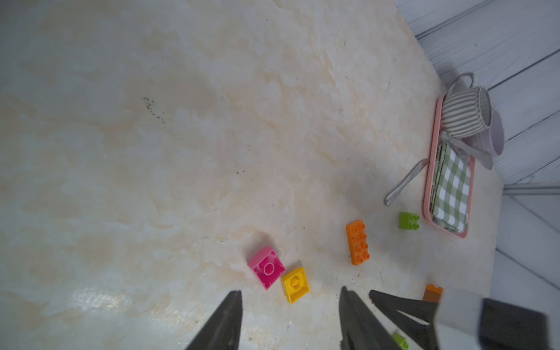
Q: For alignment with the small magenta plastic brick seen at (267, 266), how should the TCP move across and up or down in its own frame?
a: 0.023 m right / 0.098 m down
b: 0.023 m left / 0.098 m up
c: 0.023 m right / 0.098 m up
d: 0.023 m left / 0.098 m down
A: d
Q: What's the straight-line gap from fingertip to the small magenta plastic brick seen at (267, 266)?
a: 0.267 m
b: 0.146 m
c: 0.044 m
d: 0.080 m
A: b
